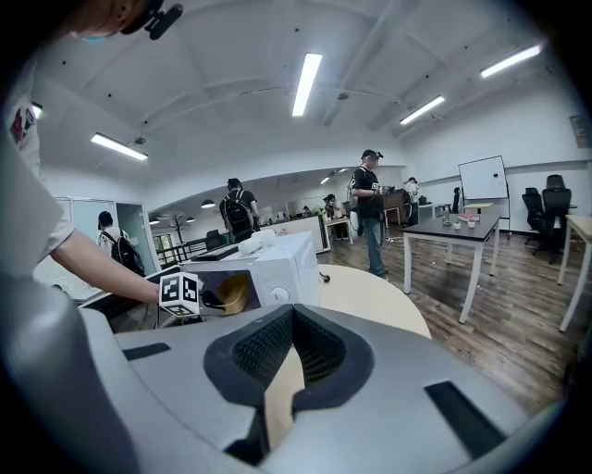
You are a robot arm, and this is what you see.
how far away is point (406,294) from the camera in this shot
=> 1.34 metres
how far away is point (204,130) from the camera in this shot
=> 2.82 metres
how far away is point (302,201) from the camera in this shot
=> 5.31 metres
